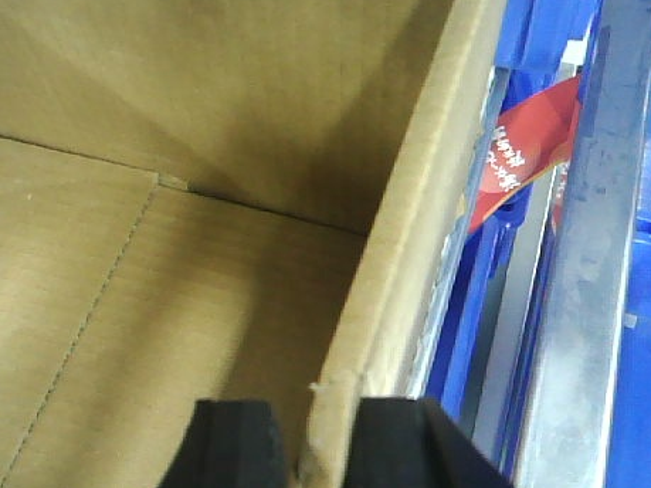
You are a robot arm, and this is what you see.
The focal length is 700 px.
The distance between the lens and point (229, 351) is 12.5 inches.
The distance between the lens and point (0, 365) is 12.5 inches.
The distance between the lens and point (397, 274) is 4.7 inches.
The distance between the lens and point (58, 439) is 11.7 inches.
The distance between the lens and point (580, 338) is 12.7 inches.
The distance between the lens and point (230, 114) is 11.7 inches.
